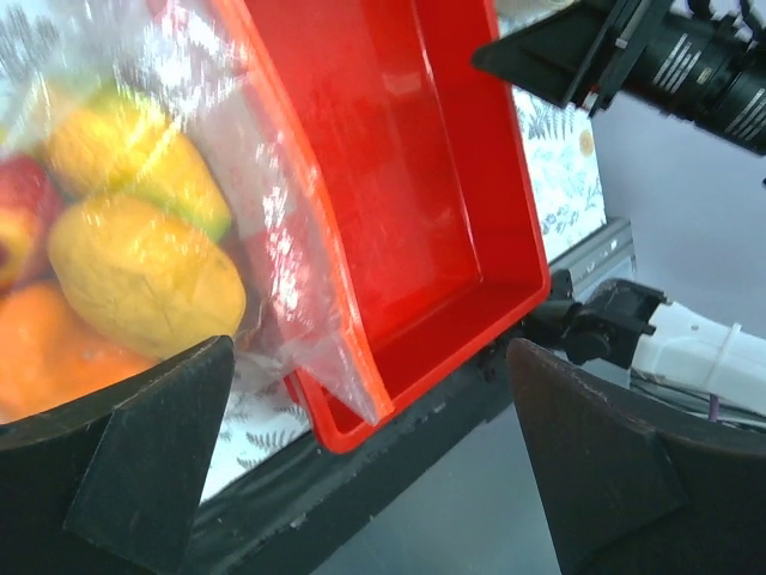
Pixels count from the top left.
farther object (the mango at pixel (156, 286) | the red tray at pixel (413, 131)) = red tray
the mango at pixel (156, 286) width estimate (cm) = 6.3
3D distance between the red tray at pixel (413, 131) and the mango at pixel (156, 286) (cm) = 31.9
